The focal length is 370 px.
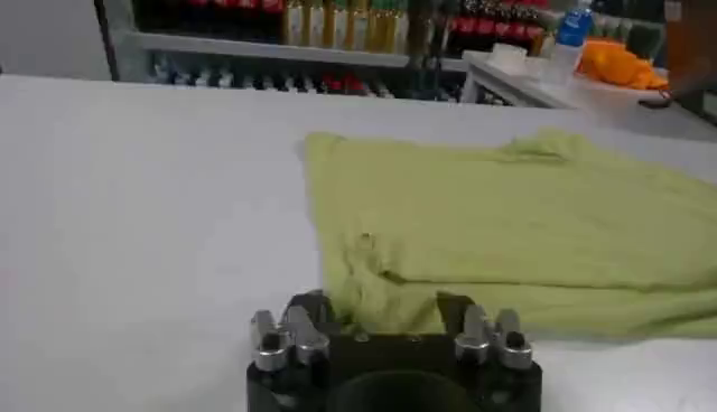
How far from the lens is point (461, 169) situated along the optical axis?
0.428 meters

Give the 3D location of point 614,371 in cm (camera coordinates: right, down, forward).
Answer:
(15.5, 9.8, 22.3)

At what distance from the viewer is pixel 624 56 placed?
102.8cm

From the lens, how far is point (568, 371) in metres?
0.219

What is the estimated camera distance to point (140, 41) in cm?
109.4

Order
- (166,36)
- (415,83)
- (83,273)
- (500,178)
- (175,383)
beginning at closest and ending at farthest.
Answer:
(175,383) < (83,273) < (500,178) < (166,36) < (415,83)

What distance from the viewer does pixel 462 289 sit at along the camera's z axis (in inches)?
10.20

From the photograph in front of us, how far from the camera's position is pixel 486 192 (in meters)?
0.391

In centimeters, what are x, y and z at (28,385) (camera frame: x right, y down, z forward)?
(-15.6, 8.2, 17.3)

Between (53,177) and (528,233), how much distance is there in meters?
0.421

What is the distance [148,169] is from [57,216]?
0.290 ft

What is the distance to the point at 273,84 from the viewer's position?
1344mm

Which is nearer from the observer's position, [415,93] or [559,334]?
[559,334]

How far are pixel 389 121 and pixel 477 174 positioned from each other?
16.8 centimetres

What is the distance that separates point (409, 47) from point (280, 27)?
446 millimetres

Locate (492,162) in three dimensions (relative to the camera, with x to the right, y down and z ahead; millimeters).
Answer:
(165, -59, 459)

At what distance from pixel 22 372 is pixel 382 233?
228 millimetres

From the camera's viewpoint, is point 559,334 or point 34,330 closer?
point 34,330

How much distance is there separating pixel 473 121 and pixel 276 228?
1.351ft

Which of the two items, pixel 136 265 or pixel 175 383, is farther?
pixel 136 265

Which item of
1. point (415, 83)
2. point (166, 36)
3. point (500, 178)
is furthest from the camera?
point (415, 83)

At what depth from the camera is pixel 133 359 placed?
0.624 ft

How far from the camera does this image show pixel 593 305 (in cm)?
26.4
